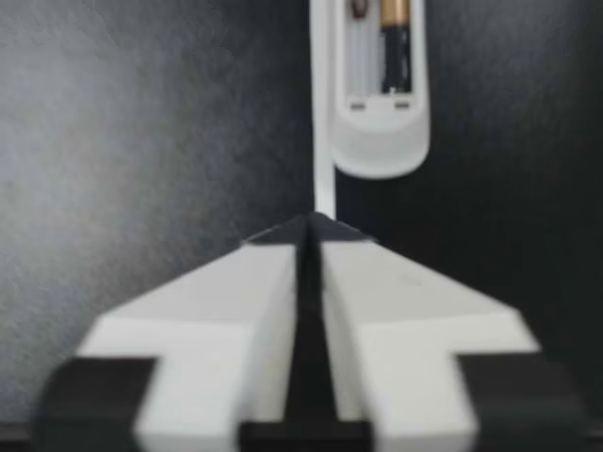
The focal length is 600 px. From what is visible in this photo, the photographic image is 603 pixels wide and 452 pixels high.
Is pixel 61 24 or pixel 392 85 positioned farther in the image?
pixel 61 24

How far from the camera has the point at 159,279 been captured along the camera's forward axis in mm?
293

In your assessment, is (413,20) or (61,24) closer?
(413,20)

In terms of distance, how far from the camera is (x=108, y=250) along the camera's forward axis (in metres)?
0.29

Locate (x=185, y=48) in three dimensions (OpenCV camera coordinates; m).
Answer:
(-0.057, -0.093, 0.301)

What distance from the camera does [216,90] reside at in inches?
11.72

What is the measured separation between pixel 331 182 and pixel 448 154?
58mm

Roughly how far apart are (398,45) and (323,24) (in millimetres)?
44

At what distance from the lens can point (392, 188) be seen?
11.45 inches

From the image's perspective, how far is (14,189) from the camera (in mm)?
298

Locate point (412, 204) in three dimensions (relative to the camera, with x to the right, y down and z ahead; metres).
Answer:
(0.055, -0.014, 0.290)

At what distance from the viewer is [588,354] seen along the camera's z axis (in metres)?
0.28

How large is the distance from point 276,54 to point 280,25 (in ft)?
0.05

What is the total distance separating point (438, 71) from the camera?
29.4 cm

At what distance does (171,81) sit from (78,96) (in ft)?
0.16

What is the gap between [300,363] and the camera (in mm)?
287

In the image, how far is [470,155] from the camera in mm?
290

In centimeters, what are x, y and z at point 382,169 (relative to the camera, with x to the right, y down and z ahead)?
(3.9, -3.0, 28.1)

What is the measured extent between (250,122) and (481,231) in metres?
0.12

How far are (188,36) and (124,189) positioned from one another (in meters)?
0.08
